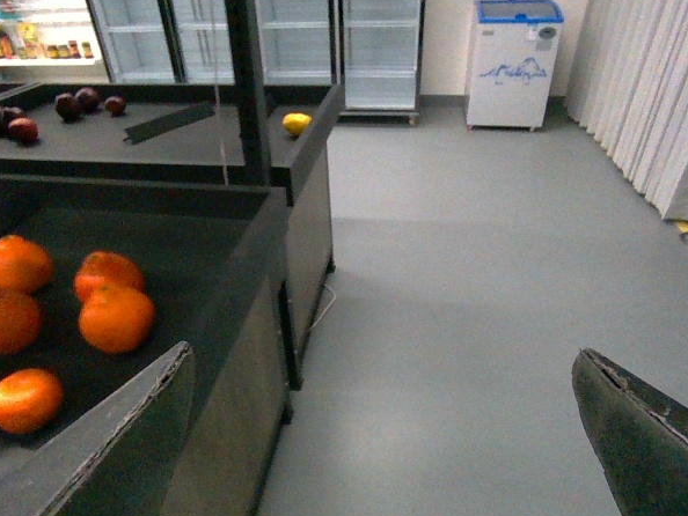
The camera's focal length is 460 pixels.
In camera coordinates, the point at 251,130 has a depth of 943 mm.
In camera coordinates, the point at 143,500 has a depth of 80 mm.
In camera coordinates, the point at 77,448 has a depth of 69 mm.
